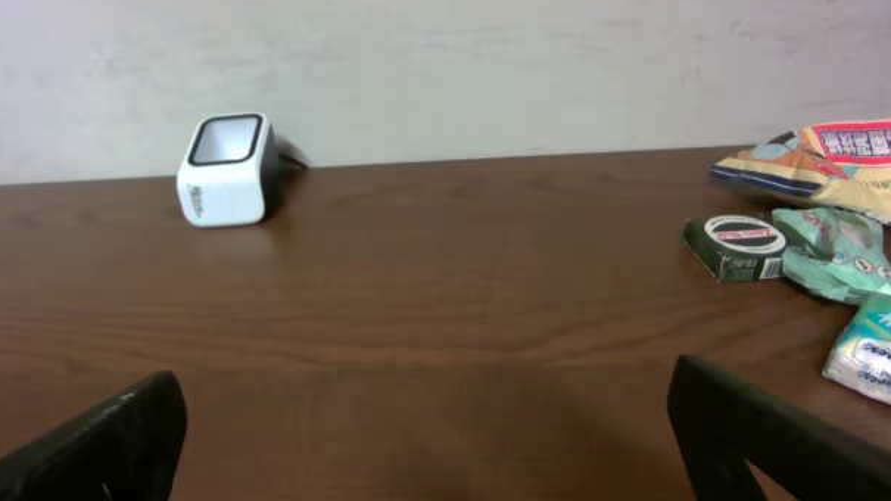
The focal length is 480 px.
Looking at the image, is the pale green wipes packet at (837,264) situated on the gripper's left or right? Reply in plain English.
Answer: Right for the pale green wipes packet at (837,264).
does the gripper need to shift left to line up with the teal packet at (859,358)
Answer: No.
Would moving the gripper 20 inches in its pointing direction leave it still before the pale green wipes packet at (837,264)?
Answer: No.
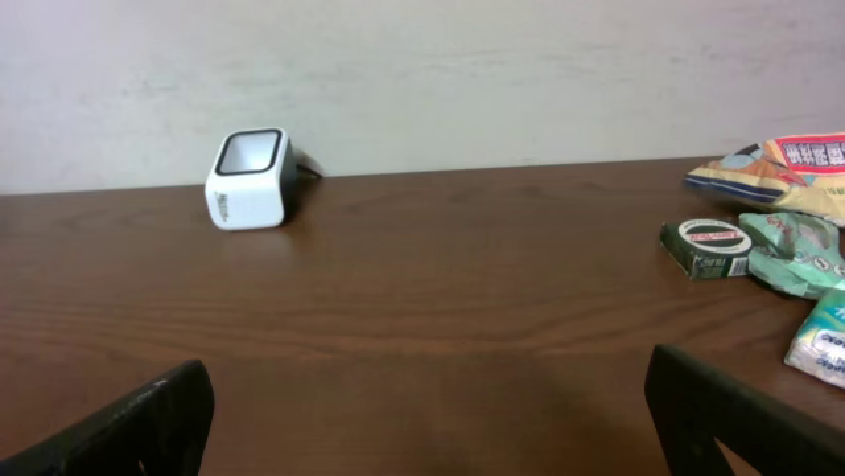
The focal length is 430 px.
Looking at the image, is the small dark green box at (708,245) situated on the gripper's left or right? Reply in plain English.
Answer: Right for the small dark green box at (708,245).
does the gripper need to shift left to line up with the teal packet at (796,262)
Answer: No.
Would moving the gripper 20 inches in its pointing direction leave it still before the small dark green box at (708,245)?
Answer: No.
